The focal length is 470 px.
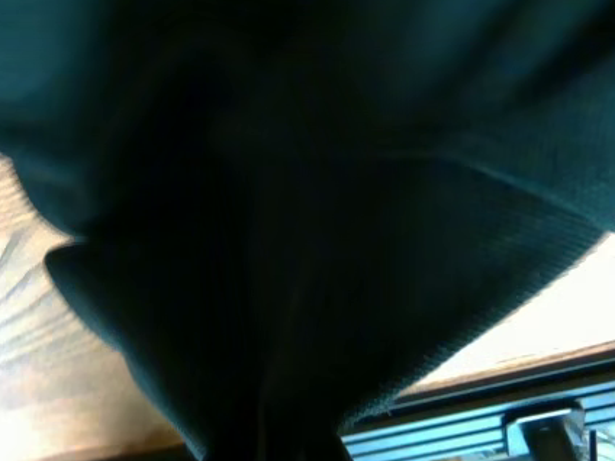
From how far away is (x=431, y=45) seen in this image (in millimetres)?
148

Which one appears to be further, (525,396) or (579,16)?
(525,396)

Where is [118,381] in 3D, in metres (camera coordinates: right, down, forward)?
(-0.114, 0.091, 0.275)

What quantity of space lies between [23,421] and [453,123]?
12.54 inches

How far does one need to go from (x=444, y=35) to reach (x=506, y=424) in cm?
24.5

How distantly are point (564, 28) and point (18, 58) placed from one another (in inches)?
6.66

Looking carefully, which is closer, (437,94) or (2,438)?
(437,94)

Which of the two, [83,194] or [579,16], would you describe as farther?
[83,194]

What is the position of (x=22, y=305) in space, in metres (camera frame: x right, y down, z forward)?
(-0.142, 0.037, 0.226)

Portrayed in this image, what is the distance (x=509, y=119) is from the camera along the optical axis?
0.534 ft

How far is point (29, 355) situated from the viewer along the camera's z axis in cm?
25.4

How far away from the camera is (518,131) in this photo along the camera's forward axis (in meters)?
0.165

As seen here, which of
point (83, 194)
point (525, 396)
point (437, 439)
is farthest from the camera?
point (437, 439)

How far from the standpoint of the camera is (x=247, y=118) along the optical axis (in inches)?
6.24

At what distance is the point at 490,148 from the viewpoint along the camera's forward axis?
167 millimetres

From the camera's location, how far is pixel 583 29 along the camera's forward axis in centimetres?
14.9

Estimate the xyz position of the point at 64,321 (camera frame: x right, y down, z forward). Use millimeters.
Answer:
(-126, 47, 237)

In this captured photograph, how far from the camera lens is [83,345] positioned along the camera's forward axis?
0.251 meters

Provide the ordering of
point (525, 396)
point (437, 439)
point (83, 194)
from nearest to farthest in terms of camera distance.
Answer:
point (83, 194)
point (525, 396)
point (437, 439)

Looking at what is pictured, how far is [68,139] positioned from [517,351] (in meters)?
0.259

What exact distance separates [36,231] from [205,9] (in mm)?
124

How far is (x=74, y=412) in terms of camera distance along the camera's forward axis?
0.971 ft

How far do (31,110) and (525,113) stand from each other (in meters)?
0.166
